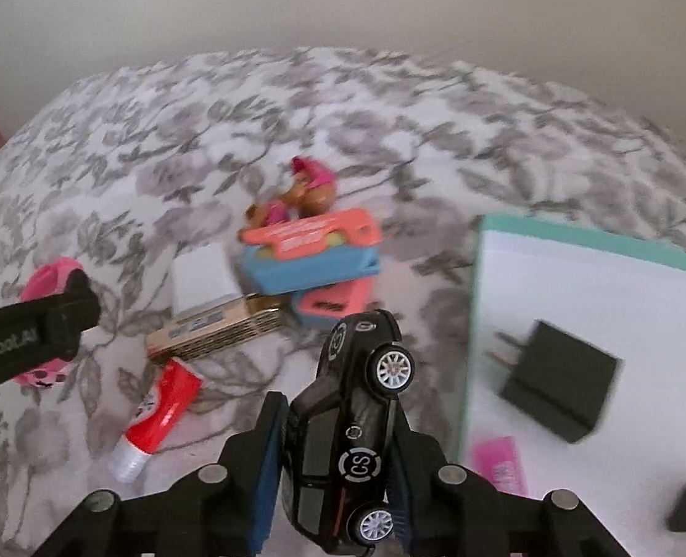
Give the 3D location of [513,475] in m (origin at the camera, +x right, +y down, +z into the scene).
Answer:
(0.079, 0.087, 0.143)

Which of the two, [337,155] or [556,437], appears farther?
[337,155]

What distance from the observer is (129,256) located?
257 millimetres

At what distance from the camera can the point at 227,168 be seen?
29.9 cm

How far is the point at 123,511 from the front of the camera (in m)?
0.059

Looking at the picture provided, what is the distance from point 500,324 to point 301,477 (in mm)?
148

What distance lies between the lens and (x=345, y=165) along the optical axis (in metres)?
0.285

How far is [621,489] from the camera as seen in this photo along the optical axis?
0.440 ft

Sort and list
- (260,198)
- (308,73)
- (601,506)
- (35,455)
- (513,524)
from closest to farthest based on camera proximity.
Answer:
(513,524) → (601,506) → (35,455) → (260,198) → (308,73)

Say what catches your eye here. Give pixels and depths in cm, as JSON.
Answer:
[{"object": "black toy car", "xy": [351, 424], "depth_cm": 8.8}, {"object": "gold harmonica", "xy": [213, 332], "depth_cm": 19.2}, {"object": "red tube", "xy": [157, 415], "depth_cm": 16.6}, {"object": "black charger", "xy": [558, 381], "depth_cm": 14.8}, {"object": "pink packet", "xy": [500, 464], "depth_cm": 14.6}, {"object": "teal-rimmed tray", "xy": [475, 313], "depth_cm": 17.1}]

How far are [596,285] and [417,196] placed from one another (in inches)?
5.37

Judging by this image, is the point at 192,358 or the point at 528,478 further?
the point at 192,358

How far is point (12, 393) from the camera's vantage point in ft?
0.642

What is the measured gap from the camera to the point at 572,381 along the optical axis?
0.146m

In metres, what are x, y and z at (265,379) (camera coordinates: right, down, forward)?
(-0.041, 0.053, 0.194)

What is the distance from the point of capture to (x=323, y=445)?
0.088m

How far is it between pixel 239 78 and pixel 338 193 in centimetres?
26.9

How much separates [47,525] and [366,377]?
0.230 m
